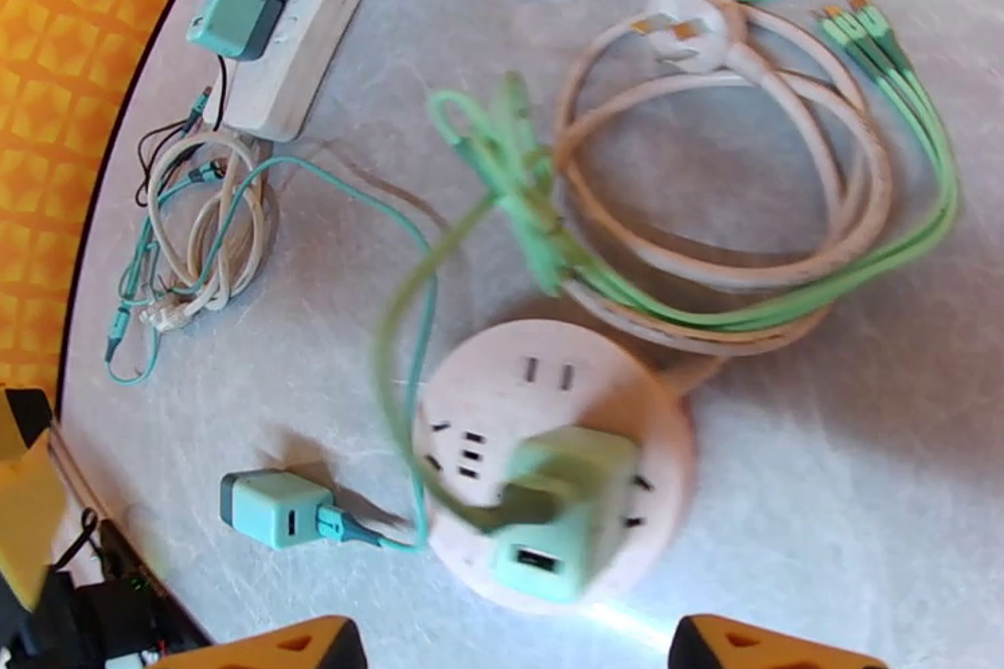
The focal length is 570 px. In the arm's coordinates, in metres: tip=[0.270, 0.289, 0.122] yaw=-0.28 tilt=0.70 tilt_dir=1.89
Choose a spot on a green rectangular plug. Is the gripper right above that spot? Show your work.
Green rectangular plug: pixel (551, 560)
Spot straight below the gripper: (615, 549)
Error right in the picture ≈ -0.014 m
Error up in the picture ≈ -0.001 m
Picture right, in the arm's axes = (cos(yaw), sin(yaw)) = (cos(-0.28), sin(-0.28)) = (0.961, -0.276)
Picture up, in the arm's axes = (-sin(yaw), cos(yaw)) = (0.276, 0.961)
Move = error right × picture right + error up × picture up = -0.014 × (0.961, -0.276) + (-0.001) × (0.276, 0.961) = (-0.014, 0.003) m
Goal = tip + move = (0.270, 0.289) + (-0.014, 0.003) = (0.256, 0.292) m
Distance to move = √((-0.014)² + 0.003²) = 0.014 m
Lined up (within 0.02 m)? 0.014 < 0.02, so yes
